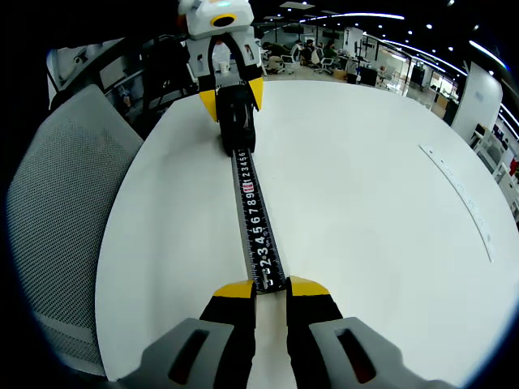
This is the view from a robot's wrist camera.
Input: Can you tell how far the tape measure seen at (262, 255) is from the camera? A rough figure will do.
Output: 13 centimetres
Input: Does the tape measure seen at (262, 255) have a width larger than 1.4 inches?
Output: no
